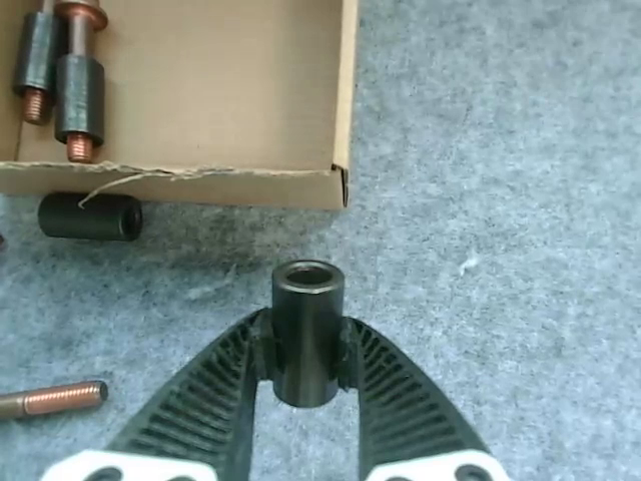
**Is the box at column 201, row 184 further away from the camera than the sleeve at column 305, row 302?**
Yes.

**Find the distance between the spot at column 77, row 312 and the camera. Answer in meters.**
Approximately 0.191 m.

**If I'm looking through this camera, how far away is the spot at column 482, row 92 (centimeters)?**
Approximately 20.1 cm.

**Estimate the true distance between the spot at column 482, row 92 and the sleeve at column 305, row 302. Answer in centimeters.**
Approximately 14.3 cm.

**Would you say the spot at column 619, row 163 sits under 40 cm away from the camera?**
Yes.

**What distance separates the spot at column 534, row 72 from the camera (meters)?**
Approximately 0.202 m.

